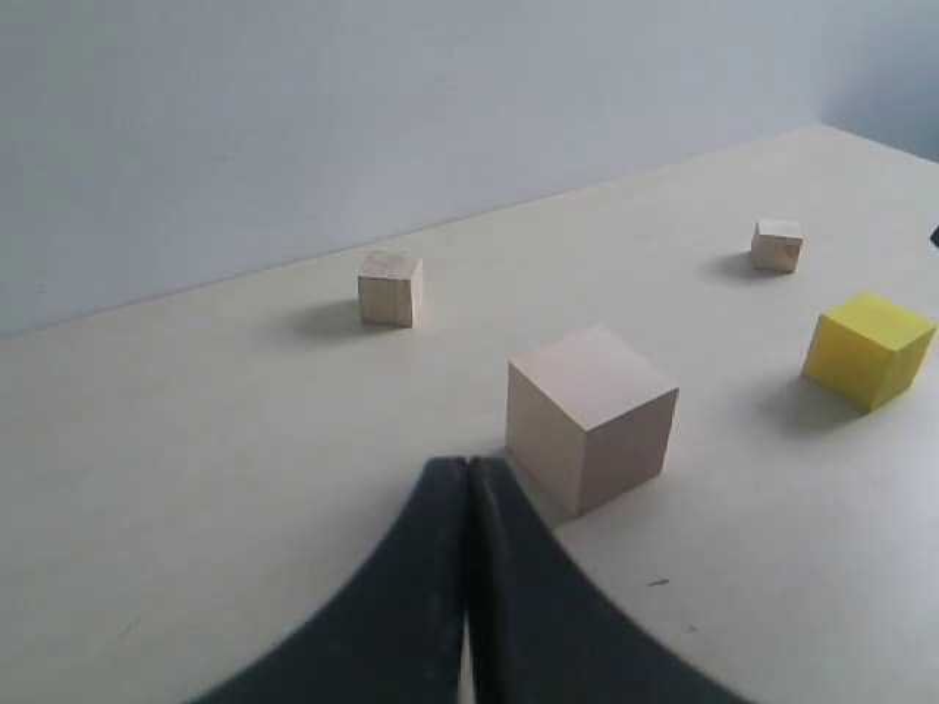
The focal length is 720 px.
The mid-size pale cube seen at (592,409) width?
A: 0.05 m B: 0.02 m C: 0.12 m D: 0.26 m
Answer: C
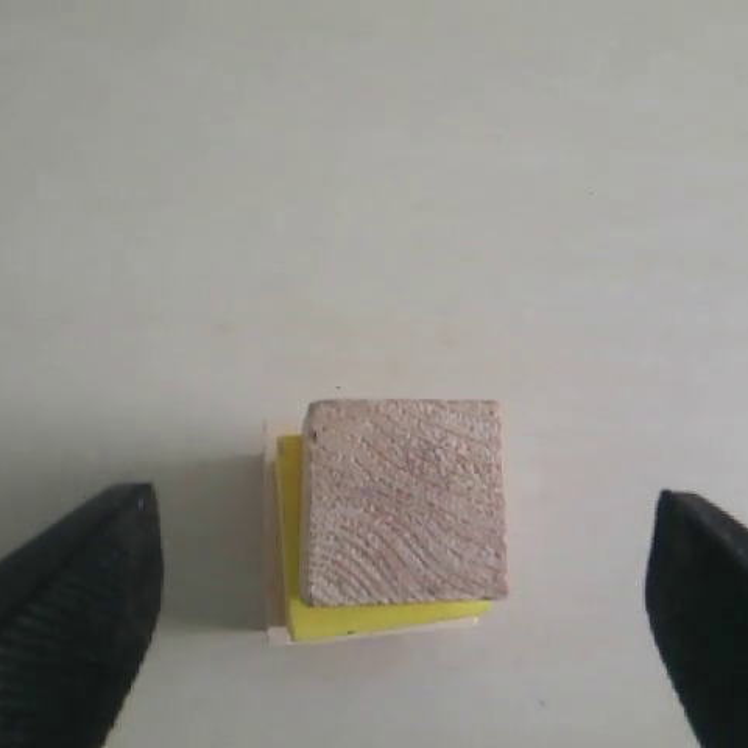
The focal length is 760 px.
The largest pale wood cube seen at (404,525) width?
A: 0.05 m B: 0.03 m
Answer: A
